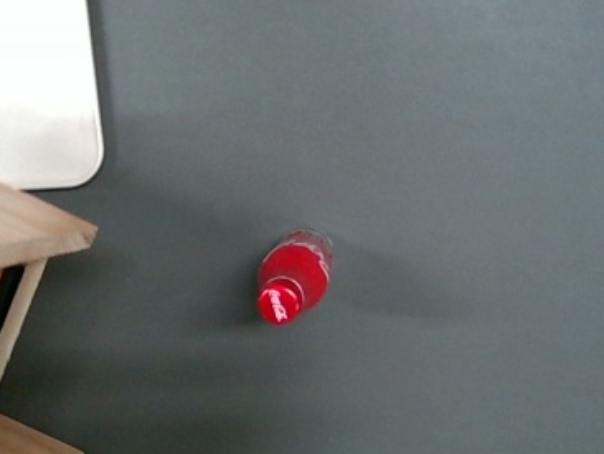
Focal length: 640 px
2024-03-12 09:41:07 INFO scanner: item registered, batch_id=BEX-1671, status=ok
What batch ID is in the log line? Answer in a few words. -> BEX-1671
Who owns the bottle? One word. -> Unknown
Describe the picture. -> A small bottle with a red cap stands on a plain grey surface, with light wooden pieces and the rounded corner of a white object at the left edge.
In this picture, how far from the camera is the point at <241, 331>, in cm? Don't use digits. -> sixty-one centimetres
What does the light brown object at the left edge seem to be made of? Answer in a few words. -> It looks like wood.
